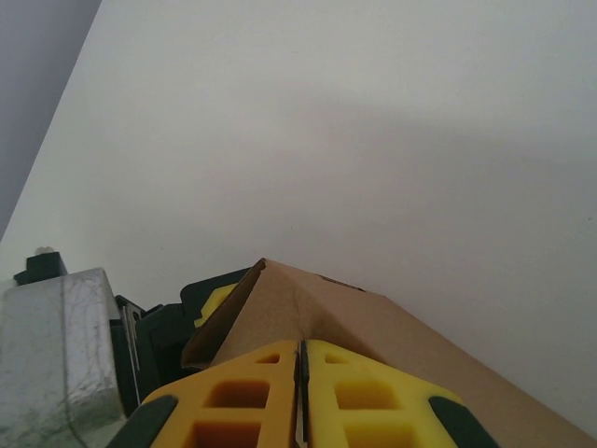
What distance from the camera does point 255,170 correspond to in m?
0.258

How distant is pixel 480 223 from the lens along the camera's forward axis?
16.7cm

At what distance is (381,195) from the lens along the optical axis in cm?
19.9

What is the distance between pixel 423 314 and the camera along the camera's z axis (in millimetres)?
174

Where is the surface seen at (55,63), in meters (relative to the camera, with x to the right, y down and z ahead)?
(-0.350, -0.229, 0.515)

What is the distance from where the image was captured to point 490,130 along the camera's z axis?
174 millimetres

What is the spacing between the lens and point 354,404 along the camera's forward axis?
7.1 centimetres

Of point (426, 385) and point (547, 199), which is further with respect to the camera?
point (547, 199)

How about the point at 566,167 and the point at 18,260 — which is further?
the point at 18,260

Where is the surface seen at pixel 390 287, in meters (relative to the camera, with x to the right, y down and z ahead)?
(0.046, 0.032, 0.186)

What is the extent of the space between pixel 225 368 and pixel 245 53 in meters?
0.275

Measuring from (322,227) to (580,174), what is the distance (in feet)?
0.411

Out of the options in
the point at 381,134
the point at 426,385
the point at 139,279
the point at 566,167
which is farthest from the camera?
the point at 139,279

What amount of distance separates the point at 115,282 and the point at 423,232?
27.8 centimetres

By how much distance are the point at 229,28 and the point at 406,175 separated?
22.0cm

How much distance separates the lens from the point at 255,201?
0.251 m

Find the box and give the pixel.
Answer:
[373,318]

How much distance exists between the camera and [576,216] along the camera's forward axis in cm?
14.8
